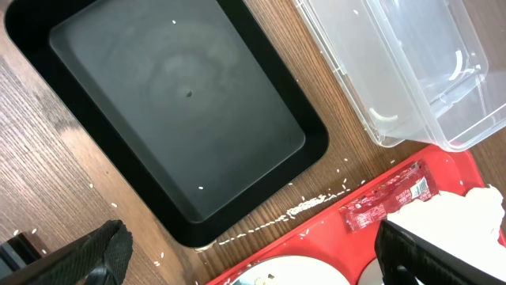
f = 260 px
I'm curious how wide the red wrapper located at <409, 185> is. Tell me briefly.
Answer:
Approximately 3.7 centimeters.
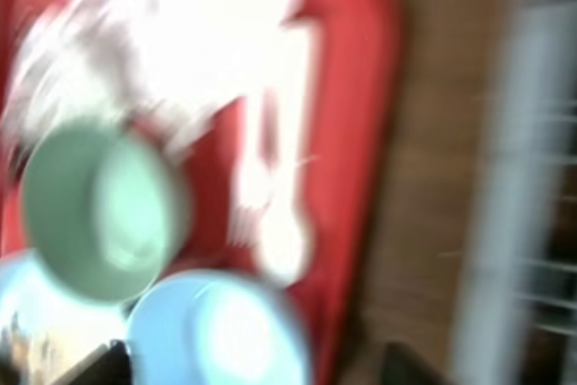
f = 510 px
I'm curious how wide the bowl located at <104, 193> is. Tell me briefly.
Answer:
Approximately 11.6 centimeters.
